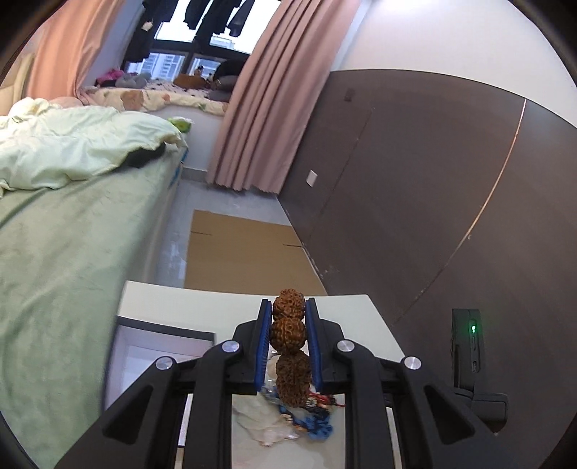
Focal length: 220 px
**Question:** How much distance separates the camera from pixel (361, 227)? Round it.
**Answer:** Around 97 cm.

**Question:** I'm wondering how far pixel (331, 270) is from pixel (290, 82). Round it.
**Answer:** Around 127 cm, point to point.

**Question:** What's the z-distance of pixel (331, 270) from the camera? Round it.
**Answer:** I'd say 113 cm.

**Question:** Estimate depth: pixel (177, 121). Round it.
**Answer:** I'd estimate 97 cm.

